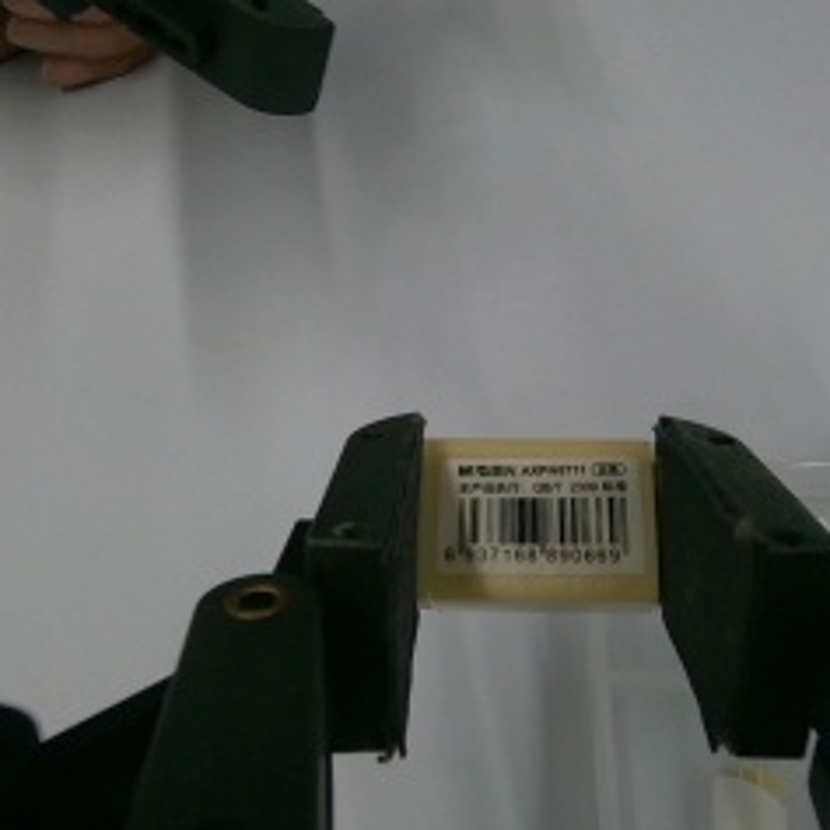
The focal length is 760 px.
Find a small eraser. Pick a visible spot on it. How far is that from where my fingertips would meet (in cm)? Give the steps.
Where the fingertips would meet: pixel (521, 464), depth ≈ 11.2 cm
Small eraser: pixel (537, 537), depth ≈ 8.9 cm
Ahead = object depth - fingertip depth = 8.9 - 11.2 = -2.3 cm
Right of the fingertips ≈ 0.0 cm
Down from the fingertips ≈ 0.7 cm
Straight-line distance = √(ahead² + right² + down²) = √((-2.3)² + 0.0² + 0.7²) = 2.4 cm
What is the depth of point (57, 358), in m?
0.194
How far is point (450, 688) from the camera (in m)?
0.158
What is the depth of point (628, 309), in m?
0.197
